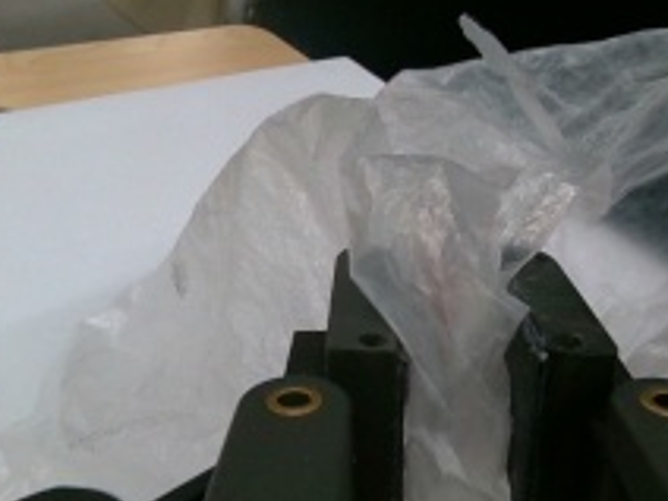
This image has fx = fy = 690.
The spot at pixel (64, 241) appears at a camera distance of three hundred three millimetres.
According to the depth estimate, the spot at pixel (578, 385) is seventy-seven millimetres from the camera.
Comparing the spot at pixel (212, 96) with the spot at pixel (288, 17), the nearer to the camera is the spot at pixel (212, 96).
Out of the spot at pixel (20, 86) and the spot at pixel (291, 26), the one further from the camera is the spot at pixel (291, 26).
